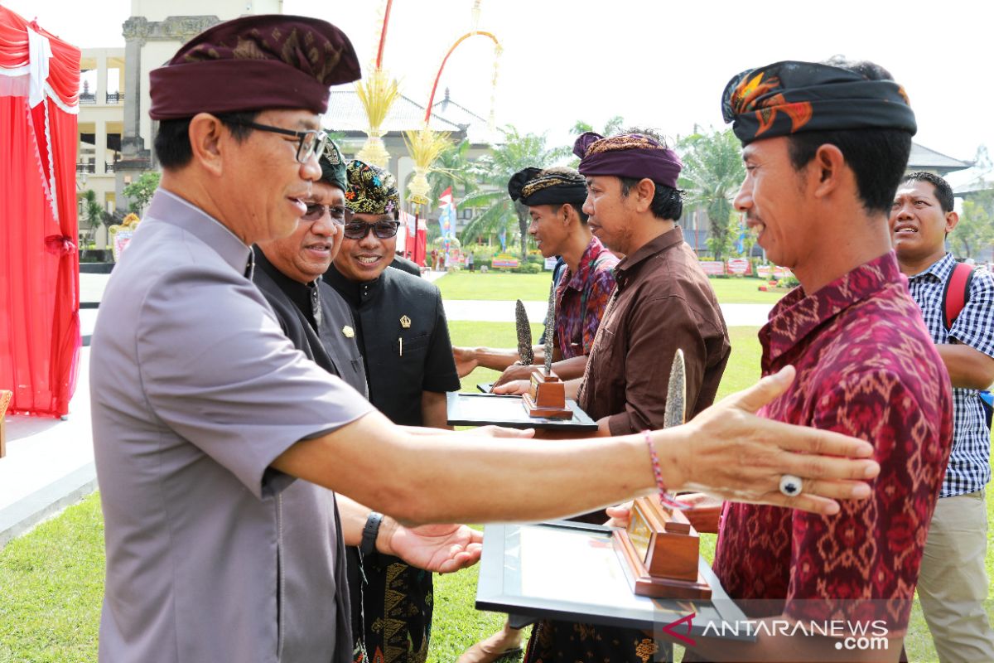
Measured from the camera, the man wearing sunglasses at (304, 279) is 192.3 centimeters away.
